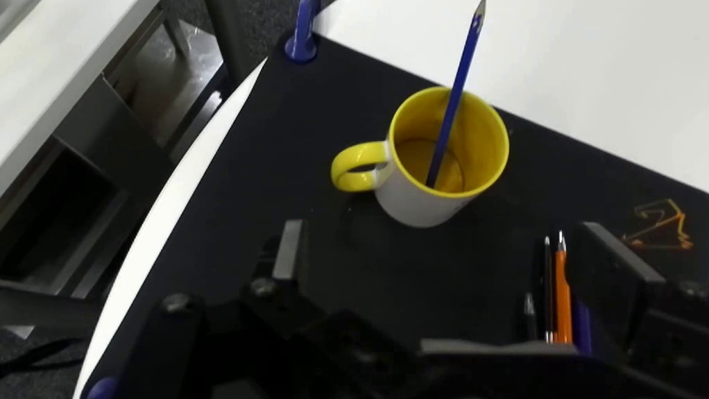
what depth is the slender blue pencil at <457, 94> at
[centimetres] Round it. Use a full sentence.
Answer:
From where the picture was taken, the slender blue pencil at <457, 94> is about 32 centimetres away.
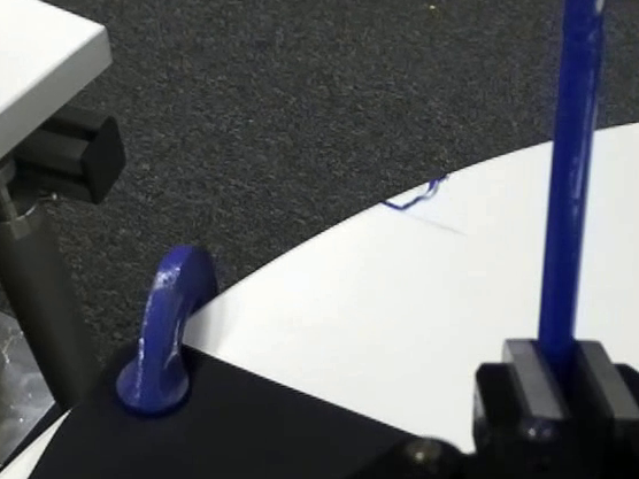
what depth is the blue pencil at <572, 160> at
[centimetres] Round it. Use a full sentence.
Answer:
From where the picture was taken, the blue pencil at <572, 160> is about 15 centimetres away.
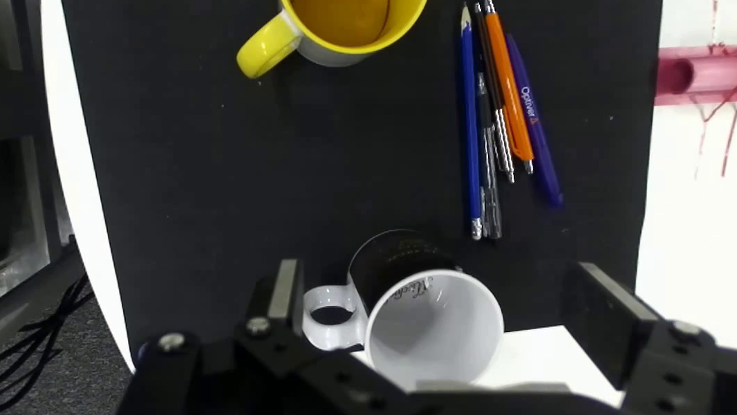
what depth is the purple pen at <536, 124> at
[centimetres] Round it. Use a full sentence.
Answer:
From where the picture was taken, the purple pen at <536, 124> is about 37 centimetres away.
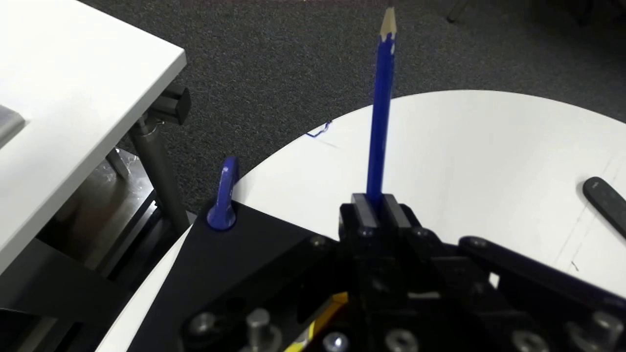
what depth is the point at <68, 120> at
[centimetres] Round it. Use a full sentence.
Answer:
From where the picture was taken, the point at <68, 120> is about 35 centimetres away.
